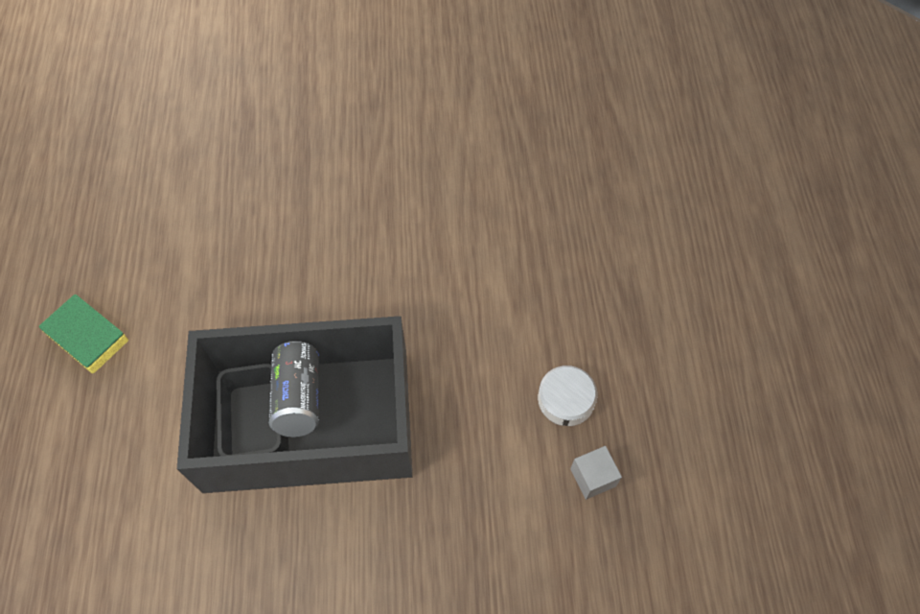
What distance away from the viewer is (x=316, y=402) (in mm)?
1119

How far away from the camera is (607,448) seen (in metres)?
1.199

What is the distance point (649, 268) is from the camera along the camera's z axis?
1.340 m

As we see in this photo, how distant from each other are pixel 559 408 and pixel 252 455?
1.424ft

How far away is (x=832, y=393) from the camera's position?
1237mm

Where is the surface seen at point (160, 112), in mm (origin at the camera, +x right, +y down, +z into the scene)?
(-546, -354, 1496)

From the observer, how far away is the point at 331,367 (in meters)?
1.257

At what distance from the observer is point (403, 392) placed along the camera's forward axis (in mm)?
1112

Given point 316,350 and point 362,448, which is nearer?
point 362,448

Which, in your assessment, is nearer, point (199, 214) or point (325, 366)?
point (325, 366)

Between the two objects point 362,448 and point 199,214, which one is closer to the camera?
point 362,448

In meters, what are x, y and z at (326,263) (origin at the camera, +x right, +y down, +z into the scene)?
(-0.219, -0.072, 1.347)

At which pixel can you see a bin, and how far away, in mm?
[246,413], 1220 mm

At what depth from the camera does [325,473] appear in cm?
113.0

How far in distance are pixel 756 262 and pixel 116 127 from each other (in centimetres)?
114.2

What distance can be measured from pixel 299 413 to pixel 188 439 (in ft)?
0.490

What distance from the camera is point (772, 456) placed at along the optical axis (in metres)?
1.193

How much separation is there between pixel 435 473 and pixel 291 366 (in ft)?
0.843
